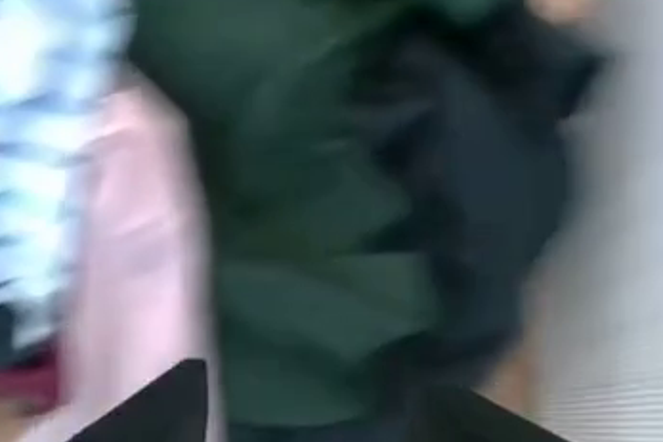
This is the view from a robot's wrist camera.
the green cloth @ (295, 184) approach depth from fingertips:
13.7 centimeters
